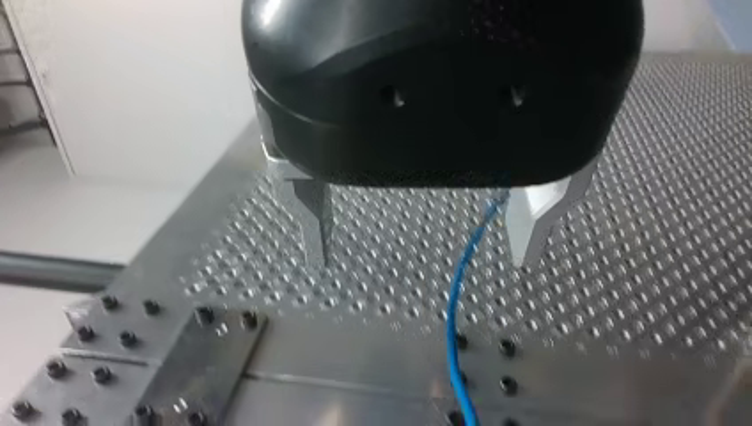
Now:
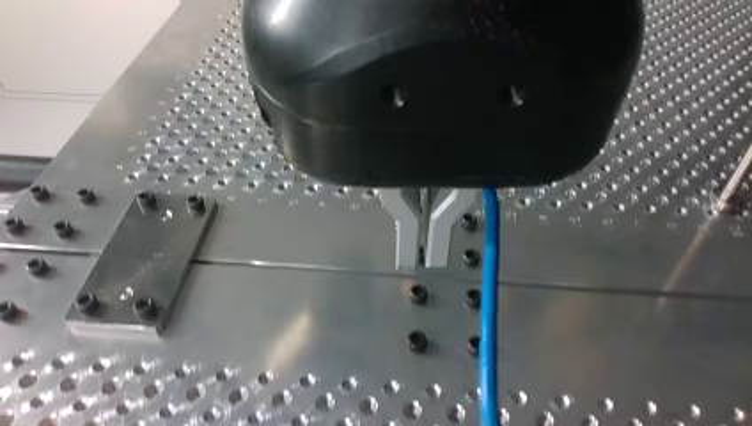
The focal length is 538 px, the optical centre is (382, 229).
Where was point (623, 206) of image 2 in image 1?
[660, 339]
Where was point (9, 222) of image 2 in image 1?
[81, 331]
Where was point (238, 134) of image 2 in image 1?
[291, 249]
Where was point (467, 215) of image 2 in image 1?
[505, 341]
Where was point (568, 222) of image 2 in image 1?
[605, 352]
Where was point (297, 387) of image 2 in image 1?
out of view
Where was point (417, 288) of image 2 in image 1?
[454, 414]
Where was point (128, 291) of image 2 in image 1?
[182, 404]
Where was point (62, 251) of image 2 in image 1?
[125, 359]
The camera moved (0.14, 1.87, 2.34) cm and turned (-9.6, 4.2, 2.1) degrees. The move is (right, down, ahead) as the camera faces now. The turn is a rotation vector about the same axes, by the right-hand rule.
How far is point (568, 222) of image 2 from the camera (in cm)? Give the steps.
Same point in image 1: (605, 352)
Lens distortion: small
Without the rotation = (605, 352) rotated by (9.6, -4.2, -2.1) degrees = (558, 251)
Parallax in y = 251 − 222 = 29 px
Pixels from centre = 251 − 229 = 22 px
Depth = (focal length × move down − pixels from centre × move ahead) / parallax = (538 × 1.87 − 22 × 2.34) / 29 = (1006.06 − 51.48) / 29 = 954.58 / 29 = 32.9 cm
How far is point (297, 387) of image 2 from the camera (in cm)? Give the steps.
Same point in image 1: out of view, so can't triangulate
Depth by eye ≈ 25.5 cm
